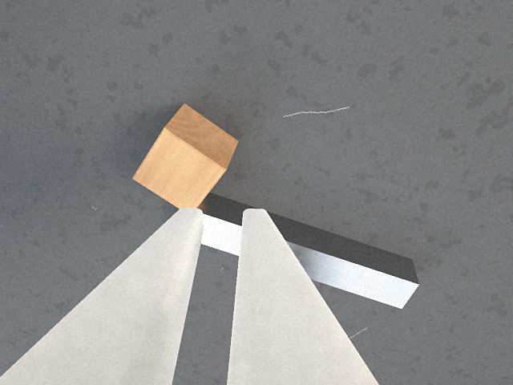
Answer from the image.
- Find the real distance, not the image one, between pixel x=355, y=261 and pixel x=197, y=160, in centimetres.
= 9
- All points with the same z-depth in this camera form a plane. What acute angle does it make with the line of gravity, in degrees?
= 58
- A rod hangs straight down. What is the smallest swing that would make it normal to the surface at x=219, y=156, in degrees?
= 90
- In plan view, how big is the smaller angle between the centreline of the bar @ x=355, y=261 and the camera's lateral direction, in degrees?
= 17
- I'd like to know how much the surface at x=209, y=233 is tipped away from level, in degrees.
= 0
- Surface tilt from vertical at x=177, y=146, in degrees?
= 90
